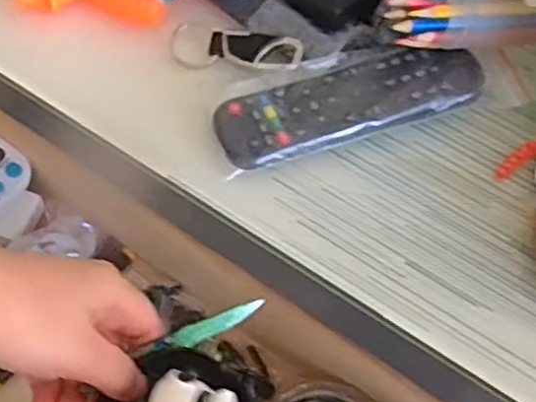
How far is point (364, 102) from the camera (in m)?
0.39
